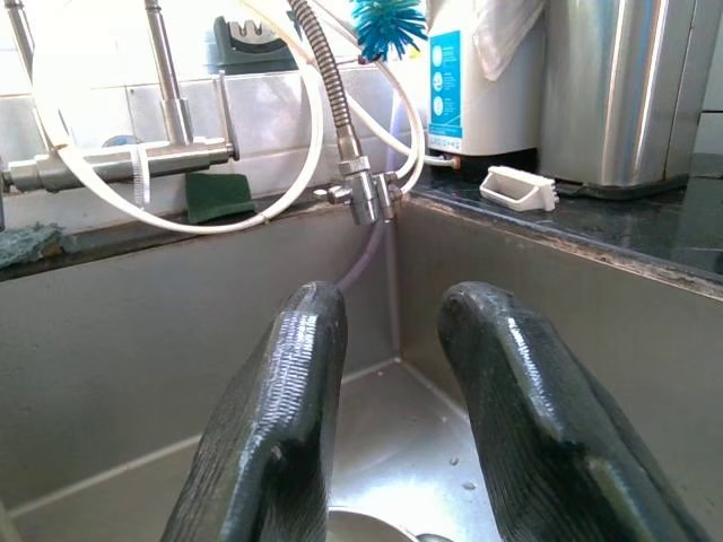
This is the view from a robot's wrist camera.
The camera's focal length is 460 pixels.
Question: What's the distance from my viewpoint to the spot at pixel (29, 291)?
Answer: About 35.0 cm.

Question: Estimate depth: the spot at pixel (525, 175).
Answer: Looks like 37.8 cm.

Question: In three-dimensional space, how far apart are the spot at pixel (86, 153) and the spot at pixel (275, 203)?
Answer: 15.7 cm or so.

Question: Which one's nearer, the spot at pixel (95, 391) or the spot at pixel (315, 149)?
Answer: The spot at pixel (95, 391) sits closer.

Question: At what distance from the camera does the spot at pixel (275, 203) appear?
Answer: I'd estimate 42.4 cm.

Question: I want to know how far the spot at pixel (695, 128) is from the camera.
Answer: Estimated at 37.7 cm.

